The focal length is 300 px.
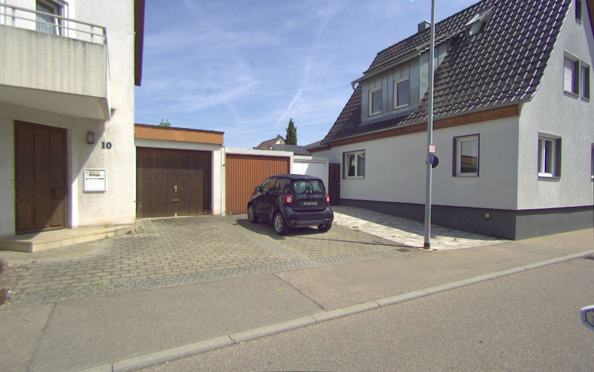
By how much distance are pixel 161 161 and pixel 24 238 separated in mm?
5130

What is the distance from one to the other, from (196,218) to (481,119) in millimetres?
9540

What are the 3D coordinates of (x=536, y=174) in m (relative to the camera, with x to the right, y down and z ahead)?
(7.61, -0.44, 9.75)

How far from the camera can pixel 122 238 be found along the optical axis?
21.3 feet

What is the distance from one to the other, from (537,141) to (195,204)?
12.1 m

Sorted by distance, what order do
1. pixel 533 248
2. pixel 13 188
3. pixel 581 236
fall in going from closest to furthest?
pixel 13 188 → pixel 533 248 → pixel 581 236

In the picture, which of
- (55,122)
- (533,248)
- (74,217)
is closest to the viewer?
(55,122)

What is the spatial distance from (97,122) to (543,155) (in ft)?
45.6

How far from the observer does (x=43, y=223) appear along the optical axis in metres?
6.43

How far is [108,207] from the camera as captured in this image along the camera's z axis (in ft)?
23.9

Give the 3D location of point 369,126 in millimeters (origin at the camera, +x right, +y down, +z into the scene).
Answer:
(3235, -2729, 14106)

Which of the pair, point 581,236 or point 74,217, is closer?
point 74,217

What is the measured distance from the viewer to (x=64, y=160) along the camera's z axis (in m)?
6.81

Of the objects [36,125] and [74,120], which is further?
[74,120]

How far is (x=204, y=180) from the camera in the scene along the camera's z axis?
1101 centimetres

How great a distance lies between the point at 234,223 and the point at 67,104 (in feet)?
15.5

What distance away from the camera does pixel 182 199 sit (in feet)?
34.8

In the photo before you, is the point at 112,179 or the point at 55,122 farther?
the point at 112,179

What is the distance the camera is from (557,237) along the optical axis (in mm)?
9223

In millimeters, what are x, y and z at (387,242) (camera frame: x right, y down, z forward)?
(2194, 1292, 7600)

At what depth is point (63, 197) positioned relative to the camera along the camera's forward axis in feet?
22.2

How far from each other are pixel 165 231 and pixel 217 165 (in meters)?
4.01

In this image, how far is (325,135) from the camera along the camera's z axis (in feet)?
55.4
